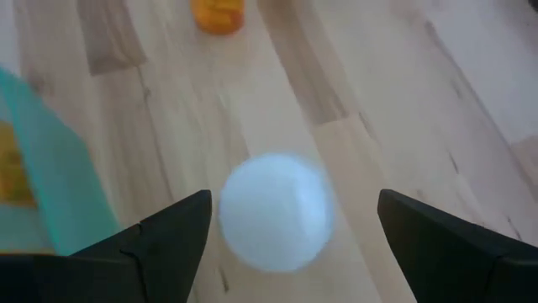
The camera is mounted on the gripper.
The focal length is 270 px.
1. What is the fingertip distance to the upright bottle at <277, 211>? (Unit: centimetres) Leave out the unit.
1.1
